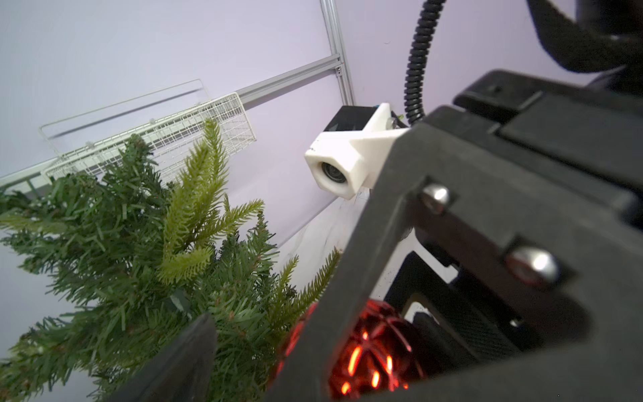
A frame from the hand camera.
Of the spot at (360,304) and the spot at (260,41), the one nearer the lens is the spot at (360,304).
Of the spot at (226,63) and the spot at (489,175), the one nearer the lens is the spot at (489,175).
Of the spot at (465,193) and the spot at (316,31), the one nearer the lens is the spot at (465,193).
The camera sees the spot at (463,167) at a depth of 6 cm.
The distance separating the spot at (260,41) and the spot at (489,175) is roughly 64 cm.
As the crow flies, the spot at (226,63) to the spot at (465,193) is 60 cm.
